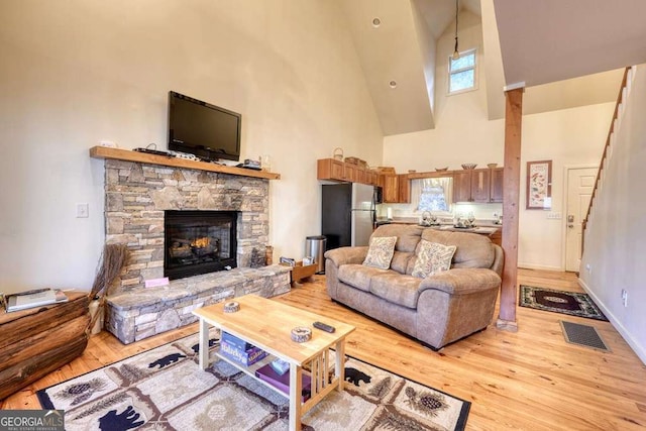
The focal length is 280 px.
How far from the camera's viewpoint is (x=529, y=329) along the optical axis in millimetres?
2855

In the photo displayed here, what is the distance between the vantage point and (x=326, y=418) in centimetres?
158

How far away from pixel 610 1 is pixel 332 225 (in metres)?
4.19

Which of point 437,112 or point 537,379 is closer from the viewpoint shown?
point 537,379

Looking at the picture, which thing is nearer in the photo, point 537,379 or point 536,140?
point 537,379

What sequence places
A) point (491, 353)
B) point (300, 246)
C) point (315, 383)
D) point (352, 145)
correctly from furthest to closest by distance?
point (352, 145) > point (300, 246) > point (491, 353) > point (315, 383)

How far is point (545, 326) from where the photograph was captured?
2930 millimetres

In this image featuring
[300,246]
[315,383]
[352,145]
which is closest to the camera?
[315,383]

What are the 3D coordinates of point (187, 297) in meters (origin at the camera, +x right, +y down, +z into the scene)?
(-1.35, 0.81, 2.79)

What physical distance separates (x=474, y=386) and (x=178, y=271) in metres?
3.08

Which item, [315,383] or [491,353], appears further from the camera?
[491,353]

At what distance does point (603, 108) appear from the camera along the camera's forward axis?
5035mm

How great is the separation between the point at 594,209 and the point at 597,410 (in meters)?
3.31

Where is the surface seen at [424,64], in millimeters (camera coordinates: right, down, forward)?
(2122, -3167, 5852)

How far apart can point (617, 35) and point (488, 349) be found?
2583mm

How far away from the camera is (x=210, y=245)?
3732mm

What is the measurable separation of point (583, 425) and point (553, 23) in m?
2.54

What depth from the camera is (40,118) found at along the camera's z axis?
2350 millimetres

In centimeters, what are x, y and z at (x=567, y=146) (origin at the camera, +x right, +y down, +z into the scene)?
(466, -131, 532)

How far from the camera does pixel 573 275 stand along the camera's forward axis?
5152mm

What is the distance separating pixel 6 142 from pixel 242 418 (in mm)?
2736

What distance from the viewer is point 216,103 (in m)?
3.62

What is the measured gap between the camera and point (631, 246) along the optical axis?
2590mm
